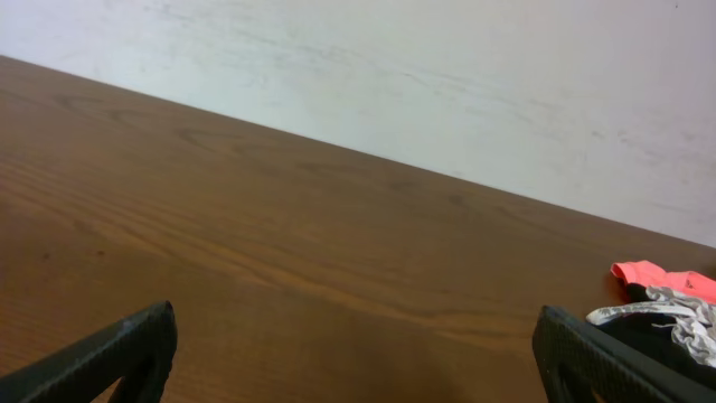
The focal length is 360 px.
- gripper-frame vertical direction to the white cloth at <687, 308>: down
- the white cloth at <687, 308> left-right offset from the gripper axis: 32 cm to the right
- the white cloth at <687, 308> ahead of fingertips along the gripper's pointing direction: 20 cm
